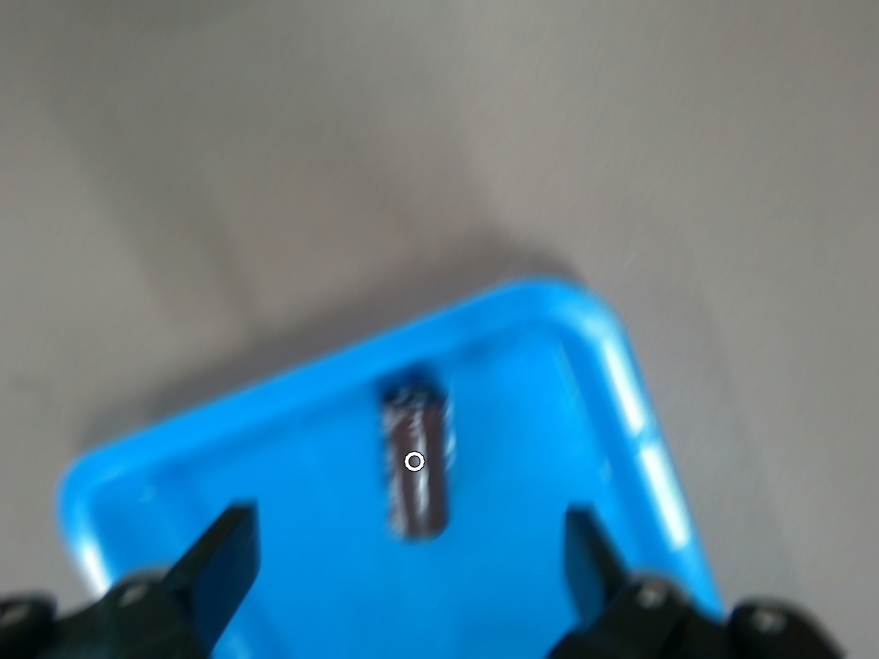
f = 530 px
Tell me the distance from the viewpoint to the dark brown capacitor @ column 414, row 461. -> 22 centimetres
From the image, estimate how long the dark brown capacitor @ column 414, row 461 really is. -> 7 centimetres
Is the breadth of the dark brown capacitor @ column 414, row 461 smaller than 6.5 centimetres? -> Yes
